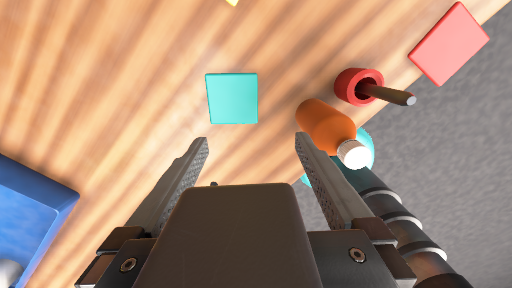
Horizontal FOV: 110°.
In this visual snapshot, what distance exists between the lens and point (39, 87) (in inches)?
12.33

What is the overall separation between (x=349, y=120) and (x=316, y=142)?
1.90 inches

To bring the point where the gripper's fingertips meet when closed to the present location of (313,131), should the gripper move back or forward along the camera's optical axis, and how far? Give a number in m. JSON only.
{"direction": "forward", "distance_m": 0.070}

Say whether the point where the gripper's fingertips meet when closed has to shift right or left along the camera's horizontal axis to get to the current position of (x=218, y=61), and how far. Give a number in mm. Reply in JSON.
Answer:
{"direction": "left", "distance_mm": 58}

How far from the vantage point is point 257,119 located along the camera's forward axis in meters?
0.336

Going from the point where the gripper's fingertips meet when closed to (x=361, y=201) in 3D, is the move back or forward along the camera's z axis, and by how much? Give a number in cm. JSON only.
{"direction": "back", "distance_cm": 8.4}

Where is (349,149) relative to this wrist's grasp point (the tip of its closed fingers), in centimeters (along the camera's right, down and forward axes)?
(10.0, 0.7, 1.6)

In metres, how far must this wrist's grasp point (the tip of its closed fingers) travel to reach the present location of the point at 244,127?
0.185

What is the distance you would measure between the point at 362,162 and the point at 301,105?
0.159 metres

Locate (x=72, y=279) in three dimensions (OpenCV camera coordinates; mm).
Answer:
(-561, 414, 550)

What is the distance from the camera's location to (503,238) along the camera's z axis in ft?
5.320

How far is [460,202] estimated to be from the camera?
143.0 centimetres

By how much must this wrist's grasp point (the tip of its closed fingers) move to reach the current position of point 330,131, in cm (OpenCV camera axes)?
(9.5, -1.4, 5.2)

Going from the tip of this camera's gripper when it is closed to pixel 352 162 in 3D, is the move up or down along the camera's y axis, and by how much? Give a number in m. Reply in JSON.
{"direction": "down", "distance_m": 0.021}

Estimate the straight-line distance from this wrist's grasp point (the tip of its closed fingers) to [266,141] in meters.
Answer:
0.197

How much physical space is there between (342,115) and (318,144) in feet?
0.154

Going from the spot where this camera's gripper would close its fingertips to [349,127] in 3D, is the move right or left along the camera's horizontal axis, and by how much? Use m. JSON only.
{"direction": "right", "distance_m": 0.118}

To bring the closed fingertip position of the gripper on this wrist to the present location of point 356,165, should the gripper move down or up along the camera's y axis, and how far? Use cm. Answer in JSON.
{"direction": "down", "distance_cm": 2.4}

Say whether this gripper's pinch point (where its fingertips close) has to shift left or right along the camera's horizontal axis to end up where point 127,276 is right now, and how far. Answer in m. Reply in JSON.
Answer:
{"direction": "left", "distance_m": 0.032}
